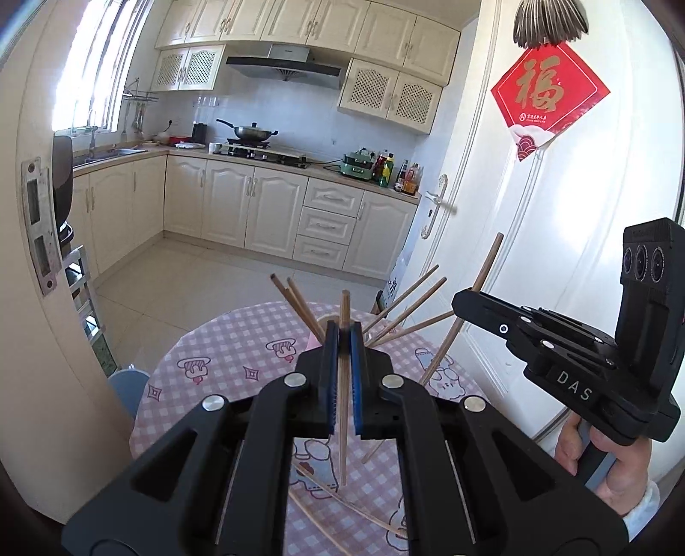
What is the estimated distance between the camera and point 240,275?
178.3 cm

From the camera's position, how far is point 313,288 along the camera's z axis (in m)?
1.901

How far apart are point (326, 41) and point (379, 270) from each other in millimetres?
1861

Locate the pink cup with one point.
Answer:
[315, 340]

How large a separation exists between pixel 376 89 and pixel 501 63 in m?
1.375

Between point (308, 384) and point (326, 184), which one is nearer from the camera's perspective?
point (308, 384)

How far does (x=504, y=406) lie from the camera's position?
17.74 inches

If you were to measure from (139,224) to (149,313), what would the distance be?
0.796 meters

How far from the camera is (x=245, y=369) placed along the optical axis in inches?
14.01

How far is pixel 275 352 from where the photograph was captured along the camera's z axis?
1.330ft

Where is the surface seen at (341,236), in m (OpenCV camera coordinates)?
(-0.027, -0.200, 1.972)

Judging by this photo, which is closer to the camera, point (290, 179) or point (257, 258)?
point (290, 179)

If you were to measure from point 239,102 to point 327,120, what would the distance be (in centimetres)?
84.8

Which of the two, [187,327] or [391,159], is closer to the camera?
[187,327]

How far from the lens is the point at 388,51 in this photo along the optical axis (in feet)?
4.830

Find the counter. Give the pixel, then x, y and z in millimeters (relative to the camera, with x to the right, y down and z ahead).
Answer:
(323, 173), at (-163, -654, 1842)

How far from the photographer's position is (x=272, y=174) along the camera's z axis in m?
1.757

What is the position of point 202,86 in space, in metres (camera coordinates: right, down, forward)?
(-1.208, -1.502, 1.619)

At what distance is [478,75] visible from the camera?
0.658 metres

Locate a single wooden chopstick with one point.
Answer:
(343, 385)
